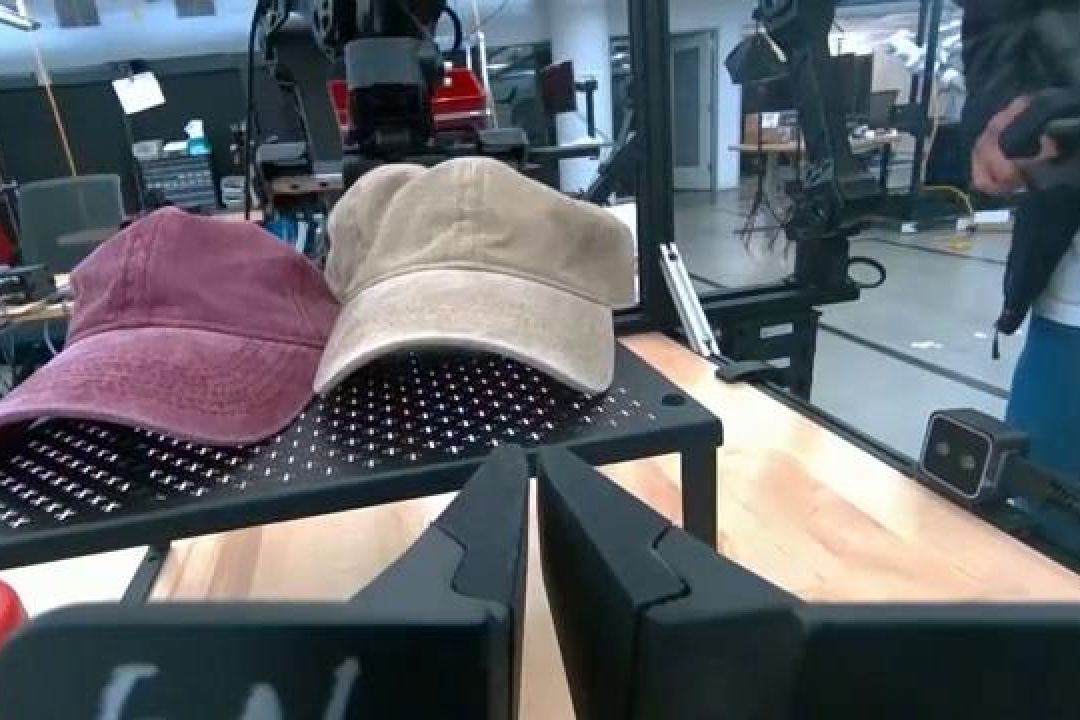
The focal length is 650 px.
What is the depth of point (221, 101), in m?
4.650
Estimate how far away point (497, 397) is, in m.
0.297
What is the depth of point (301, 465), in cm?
25.6
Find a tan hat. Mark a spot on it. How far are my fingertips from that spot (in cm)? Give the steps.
Where the fingertips would meet: pixel (535, 479), depth ~ 11.0 cm
Tan hat: pixel (481, 263), depth ~ 29.3 cm
Ahead = object depth - fingertip depth = 29.3 - 11.0 = 18.3 cm
Right of the fingertips ~ -0.8 cm
Down from the fingertips ~ -6.6 cm
Straight-line distance = sqrt(ahead**2 + right**2 + down**2) = sqrt(18.3**2 + (-0.8)**2 + (-6.6)**2) = 19.5 cm
